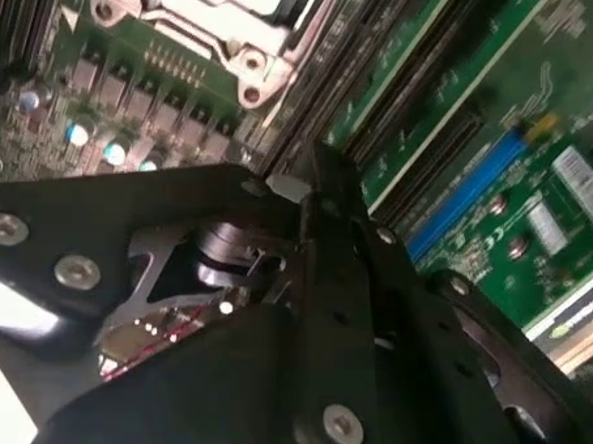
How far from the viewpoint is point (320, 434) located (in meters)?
0.063

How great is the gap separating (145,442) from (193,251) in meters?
0.055

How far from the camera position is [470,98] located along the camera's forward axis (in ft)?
0.571

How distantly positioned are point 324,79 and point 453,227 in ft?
0.234

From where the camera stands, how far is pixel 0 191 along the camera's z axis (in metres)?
0.081

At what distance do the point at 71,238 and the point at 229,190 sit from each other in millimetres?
42

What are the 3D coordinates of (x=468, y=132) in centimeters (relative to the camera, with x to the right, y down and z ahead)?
(5.8, -3.0, 17.4)

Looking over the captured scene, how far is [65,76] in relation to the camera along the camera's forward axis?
0.182 metres

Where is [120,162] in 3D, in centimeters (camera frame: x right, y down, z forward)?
(-6.7, -2.3, 19.5)

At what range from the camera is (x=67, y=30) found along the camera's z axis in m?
0.172

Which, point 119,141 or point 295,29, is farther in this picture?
point 119,141

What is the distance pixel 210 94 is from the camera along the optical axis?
18.1 cm

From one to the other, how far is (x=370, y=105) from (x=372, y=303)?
0.083 m

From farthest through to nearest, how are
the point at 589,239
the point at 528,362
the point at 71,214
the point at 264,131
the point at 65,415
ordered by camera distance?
the point at 264,131 > the point at 589,239 > the point at 528,362 > the point at 71,214 > the point at 65,415

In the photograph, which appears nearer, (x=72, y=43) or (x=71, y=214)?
(x=71, y=214)

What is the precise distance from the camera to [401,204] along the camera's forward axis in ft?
0.654

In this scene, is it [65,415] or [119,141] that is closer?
[65,415]

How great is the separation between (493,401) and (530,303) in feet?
0.212

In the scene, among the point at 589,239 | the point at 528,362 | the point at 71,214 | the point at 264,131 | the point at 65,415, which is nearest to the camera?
the point at 65,415

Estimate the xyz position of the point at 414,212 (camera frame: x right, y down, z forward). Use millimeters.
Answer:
(46, -4, 203)

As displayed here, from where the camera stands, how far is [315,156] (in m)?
0.154

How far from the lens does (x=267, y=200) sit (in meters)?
0.123

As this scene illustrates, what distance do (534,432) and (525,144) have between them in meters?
0.103
